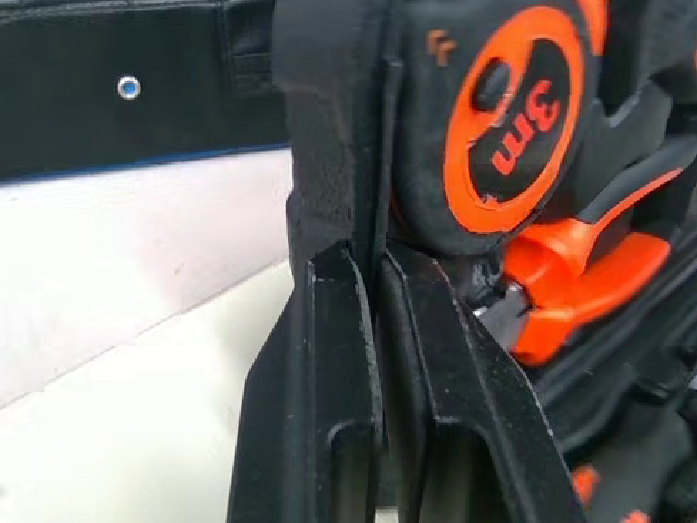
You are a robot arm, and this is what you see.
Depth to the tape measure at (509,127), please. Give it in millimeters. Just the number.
97

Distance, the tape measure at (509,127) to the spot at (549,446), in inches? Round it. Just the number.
2

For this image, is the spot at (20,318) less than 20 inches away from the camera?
Yep.

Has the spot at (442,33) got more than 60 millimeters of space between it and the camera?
Yep.

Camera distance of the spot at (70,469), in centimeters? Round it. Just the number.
16

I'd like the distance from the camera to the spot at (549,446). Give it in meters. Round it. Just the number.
0.06

